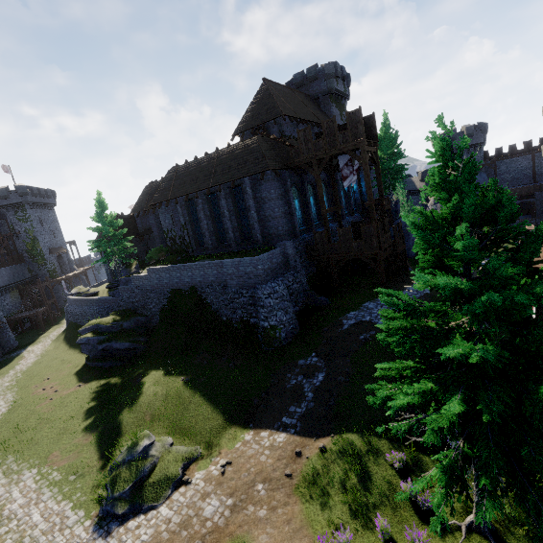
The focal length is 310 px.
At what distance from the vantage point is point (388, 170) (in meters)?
41.0

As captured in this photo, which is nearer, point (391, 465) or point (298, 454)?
point (391, 465)

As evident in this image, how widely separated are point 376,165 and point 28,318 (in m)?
57.2

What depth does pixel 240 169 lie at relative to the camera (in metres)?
25.3

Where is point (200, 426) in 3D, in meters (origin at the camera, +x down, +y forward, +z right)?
(8.41, 17.05, -3.84)

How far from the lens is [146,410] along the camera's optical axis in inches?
764

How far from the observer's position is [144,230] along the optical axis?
40.0 meters

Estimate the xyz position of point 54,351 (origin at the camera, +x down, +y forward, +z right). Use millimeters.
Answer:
(9247, 36271, -25376)

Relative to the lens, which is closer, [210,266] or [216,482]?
[216,482]

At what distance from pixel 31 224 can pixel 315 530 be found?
213 ft

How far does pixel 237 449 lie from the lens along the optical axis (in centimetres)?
1491

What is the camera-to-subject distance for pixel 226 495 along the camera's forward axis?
12707mm

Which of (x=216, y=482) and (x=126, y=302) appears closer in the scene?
(x=216, y=482)

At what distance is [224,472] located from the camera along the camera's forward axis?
1383cm

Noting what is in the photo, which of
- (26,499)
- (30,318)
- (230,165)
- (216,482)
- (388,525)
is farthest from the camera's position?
(30,318)

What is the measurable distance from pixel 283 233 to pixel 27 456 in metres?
21.8

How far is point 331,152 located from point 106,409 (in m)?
24.1

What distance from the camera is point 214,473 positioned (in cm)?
1397

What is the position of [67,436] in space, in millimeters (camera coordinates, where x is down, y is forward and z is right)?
(10137, 19401, -12629)

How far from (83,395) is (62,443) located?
227 inches

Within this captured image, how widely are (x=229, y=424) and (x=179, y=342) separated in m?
10.2

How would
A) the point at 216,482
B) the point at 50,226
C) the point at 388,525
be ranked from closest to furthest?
the point at 388,525 < the point at 216,482 < the point at 50,226

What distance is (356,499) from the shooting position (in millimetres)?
10577
